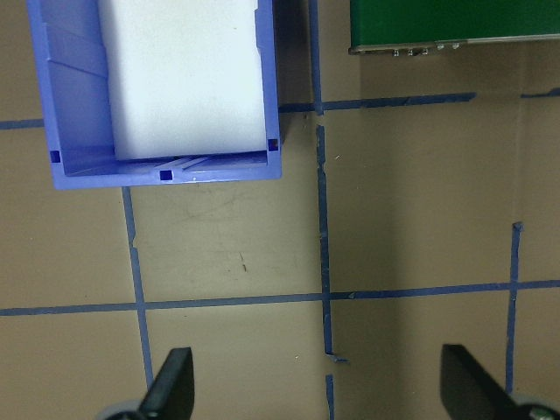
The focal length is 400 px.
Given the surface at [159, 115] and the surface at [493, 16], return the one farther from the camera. surface at [159, 115]
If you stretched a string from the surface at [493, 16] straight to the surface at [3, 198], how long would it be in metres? 0.589
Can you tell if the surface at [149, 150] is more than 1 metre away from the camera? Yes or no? no
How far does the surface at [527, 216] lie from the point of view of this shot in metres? 0.499
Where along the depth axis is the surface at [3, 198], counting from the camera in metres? 0.504
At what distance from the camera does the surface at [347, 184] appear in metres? 0.494
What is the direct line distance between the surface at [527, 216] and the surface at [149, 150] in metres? 0.460
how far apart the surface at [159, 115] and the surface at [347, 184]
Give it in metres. 0.233
